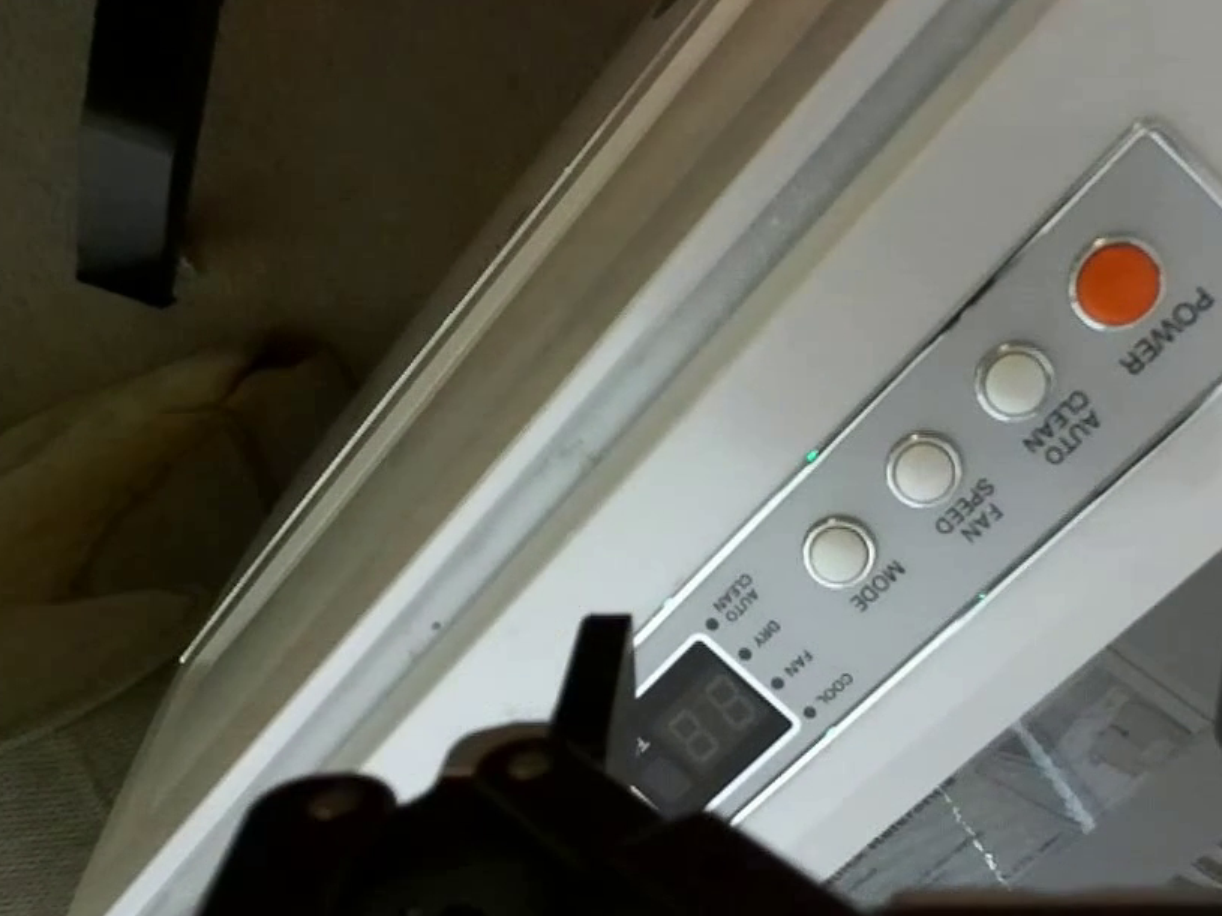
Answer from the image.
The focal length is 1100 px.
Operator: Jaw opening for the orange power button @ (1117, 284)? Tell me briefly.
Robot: 1.7 centimetres
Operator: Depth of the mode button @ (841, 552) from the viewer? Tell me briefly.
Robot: About 23.5 centimetres.
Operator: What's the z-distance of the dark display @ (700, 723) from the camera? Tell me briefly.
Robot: Maybe 25.3 centimetres.
